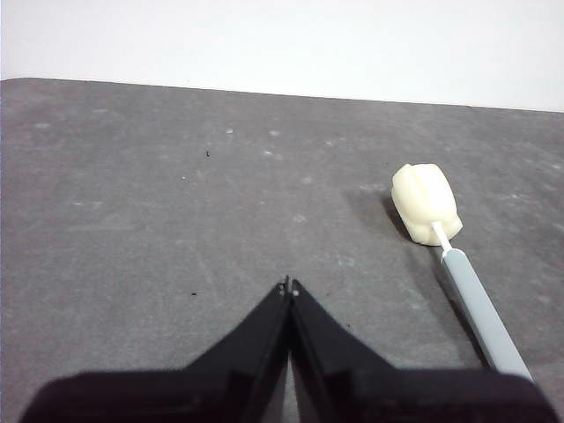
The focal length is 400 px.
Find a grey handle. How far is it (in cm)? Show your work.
Location: (498, 347)
Edges: (470, 325), (495, 312)
Size in the image = sqrt((495 - 470)^2 + (325 - 312)^2) = 28 px
Real size: about 1.9 cm
Distance from the camera = focal length * real size / size in the image = 400 * 1.9 / 28 = 27.1 cm
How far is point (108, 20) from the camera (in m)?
0.62
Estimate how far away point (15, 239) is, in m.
0.32
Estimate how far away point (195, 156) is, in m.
0.48
